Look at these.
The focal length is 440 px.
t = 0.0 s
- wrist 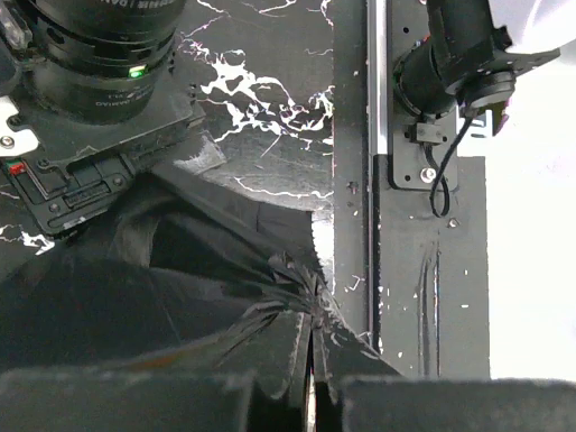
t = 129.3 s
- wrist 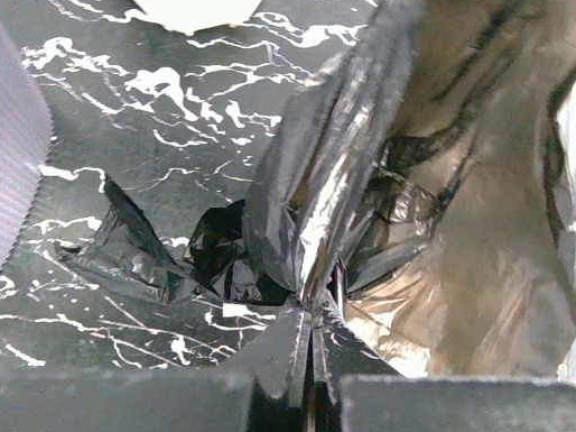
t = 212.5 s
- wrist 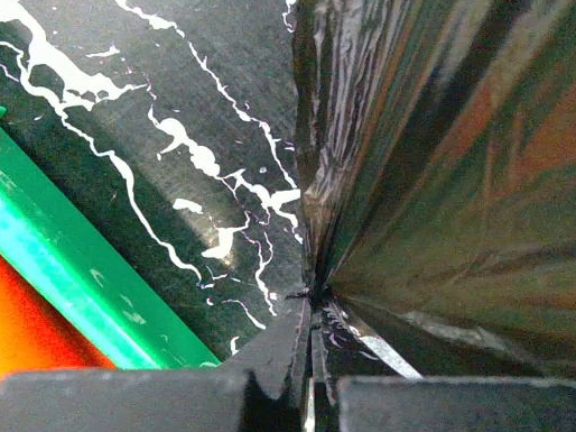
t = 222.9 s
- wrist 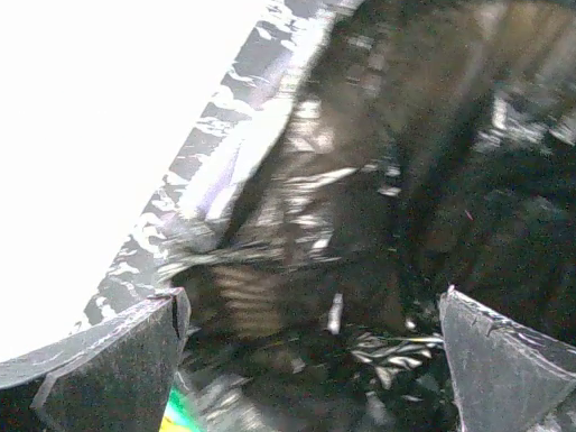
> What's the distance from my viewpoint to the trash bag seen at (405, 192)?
around 29.6 centimetres
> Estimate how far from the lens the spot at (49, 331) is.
around 60.2 centimetres
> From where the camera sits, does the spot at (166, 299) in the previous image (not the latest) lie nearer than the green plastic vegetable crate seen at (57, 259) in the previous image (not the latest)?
no
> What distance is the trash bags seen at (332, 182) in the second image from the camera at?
around 12.1 centimetres
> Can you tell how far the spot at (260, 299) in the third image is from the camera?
around 18.7 centimetres
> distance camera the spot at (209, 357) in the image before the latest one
around 17.6 centimetres
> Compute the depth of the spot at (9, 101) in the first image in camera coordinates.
around 18.9 centimetres
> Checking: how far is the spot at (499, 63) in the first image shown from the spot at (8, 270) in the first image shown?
around 37.2 centimetres
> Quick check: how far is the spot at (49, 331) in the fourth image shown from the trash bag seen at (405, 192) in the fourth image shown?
around 53.5 centimetres
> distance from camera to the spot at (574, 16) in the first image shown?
around 23.8 centimetres
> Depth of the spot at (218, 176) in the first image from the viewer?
around 37.1 centimetres
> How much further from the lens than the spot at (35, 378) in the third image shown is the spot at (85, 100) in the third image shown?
around 13.7 centimetres
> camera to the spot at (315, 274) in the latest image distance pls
around 27.4 centimetres
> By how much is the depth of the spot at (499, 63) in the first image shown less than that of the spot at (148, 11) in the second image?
8.5 centimetres
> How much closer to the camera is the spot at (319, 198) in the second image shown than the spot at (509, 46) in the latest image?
8.2 centimetres
